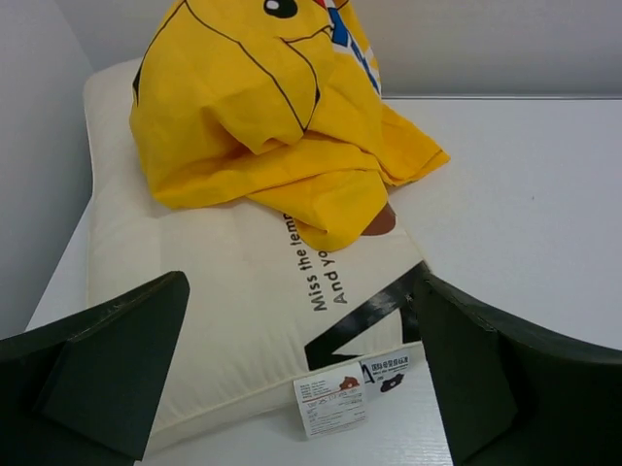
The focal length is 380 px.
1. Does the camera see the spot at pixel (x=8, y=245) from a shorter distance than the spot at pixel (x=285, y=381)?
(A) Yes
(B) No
(B)
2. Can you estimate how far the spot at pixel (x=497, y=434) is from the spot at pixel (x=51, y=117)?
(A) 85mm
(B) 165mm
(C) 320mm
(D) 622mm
(D)
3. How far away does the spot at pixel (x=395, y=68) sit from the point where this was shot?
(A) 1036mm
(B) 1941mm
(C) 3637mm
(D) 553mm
(D)
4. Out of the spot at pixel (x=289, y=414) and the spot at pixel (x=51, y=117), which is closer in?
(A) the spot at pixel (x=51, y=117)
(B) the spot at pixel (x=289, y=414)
(B)
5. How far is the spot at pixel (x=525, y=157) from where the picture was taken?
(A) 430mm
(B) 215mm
(A)
